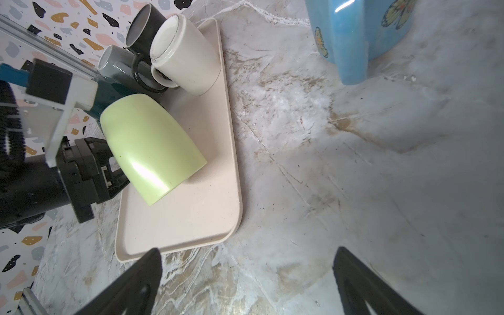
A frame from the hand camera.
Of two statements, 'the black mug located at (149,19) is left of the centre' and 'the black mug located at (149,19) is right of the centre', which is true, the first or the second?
the first

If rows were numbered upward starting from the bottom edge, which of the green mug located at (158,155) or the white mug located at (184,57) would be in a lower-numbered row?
the green mug

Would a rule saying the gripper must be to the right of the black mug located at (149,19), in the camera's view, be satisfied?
yes

